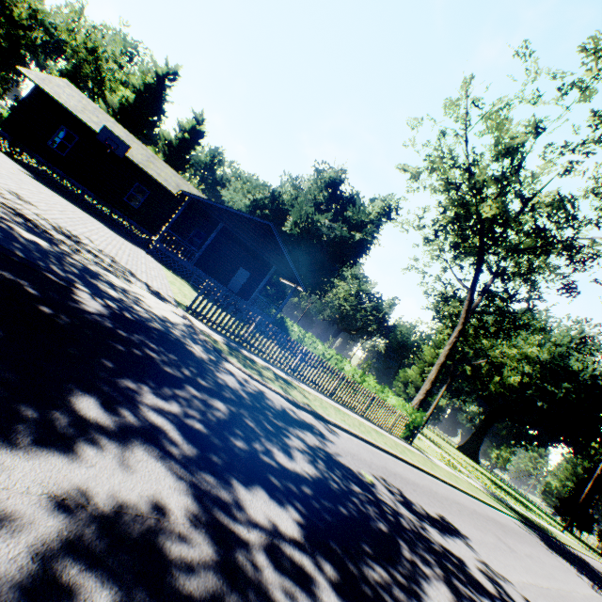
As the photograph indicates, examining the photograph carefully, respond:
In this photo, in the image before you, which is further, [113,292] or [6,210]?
[6,210]

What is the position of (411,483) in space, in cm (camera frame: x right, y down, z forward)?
(322, 533, 877)

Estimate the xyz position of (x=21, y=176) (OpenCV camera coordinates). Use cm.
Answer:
(-1312, -584, 1411)

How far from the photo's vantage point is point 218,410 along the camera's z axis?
4.70 metres

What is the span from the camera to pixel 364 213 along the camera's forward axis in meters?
38.3

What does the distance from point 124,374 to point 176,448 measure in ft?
4.25

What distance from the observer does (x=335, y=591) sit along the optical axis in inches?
110

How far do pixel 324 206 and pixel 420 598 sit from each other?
4344 cm

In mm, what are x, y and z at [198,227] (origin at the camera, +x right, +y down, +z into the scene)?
(-8291, -5999, 24453)

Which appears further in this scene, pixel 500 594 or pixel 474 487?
pixel 474 487

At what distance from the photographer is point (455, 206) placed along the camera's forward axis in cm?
1958

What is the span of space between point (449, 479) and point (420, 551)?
1134 centimetres

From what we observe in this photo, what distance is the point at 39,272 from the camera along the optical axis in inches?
198

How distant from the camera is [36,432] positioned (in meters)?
2.26

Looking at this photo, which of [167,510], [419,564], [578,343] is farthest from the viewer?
[578,343]

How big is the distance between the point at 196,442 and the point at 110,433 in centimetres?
102

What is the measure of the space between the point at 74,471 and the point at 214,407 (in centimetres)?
258

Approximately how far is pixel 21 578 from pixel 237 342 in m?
9.17

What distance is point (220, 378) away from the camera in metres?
6.14

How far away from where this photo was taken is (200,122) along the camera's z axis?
185 feet

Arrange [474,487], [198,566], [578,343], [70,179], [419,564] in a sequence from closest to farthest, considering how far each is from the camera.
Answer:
[198,566], [419,564], [474,487], [70,179], [578,343]

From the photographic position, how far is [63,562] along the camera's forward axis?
64.8 inches

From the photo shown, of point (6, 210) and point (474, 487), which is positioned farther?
point (474, 487)
